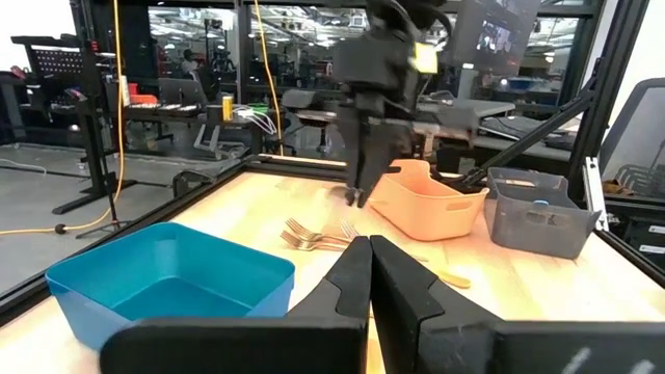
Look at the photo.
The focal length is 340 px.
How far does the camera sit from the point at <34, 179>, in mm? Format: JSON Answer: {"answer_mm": 3042}
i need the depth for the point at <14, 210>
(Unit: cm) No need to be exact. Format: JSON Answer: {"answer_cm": 242}
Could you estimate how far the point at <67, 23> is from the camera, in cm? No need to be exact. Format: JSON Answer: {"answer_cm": 305}
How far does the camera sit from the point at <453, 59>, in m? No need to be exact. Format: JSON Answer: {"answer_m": 0.94}
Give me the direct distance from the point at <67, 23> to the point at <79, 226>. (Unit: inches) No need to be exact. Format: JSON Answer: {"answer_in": 82}
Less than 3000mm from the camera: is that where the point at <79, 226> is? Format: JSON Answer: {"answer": true}
